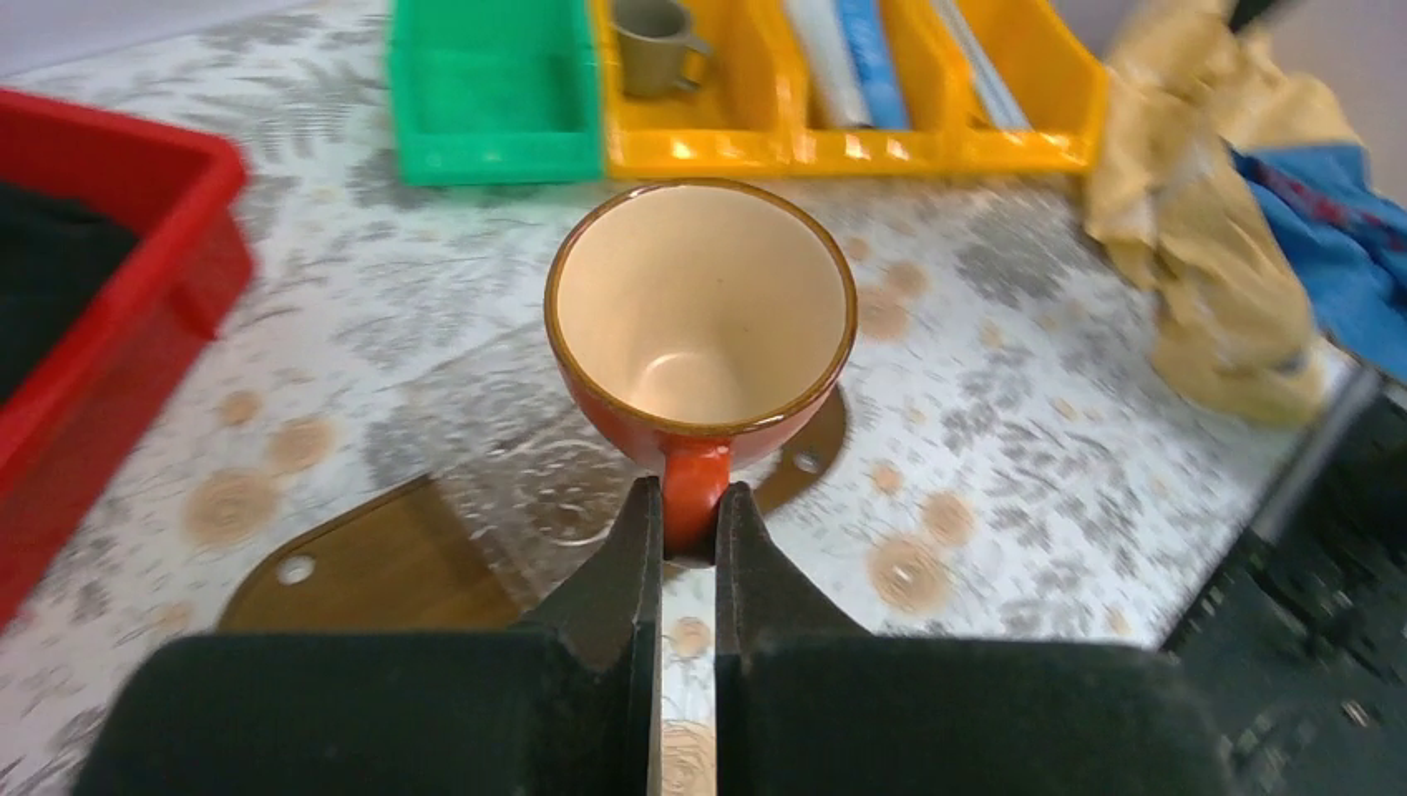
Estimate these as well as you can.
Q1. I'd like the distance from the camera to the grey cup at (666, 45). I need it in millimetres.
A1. 489 mm

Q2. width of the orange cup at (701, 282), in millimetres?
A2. 61 mm

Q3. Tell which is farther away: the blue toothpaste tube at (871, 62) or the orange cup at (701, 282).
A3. the blue toothpaste tube

